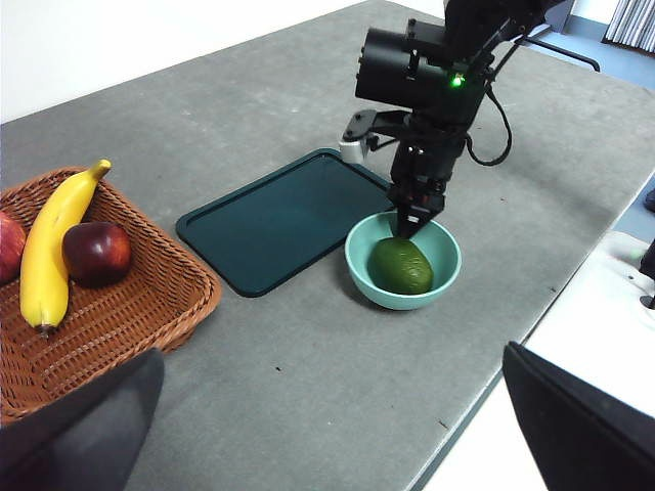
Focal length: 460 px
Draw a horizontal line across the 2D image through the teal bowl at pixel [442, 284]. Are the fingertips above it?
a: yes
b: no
b
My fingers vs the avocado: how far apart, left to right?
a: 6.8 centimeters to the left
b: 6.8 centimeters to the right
b
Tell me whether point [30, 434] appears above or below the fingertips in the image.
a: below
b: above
a
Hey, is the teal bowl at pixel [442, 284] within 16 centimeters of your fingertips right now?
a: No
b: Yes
a
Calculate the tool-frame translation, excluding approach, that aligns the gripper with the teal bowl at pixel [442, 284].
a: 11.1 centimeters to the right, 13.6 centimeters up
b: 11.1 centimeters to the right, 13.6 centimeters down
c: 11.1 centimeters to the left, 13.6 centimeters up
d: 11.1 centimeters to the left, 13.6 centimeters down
b
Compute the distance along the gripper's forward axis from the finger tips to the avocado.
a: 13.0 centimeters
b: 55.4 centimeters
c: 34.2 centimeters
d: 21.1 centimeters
c
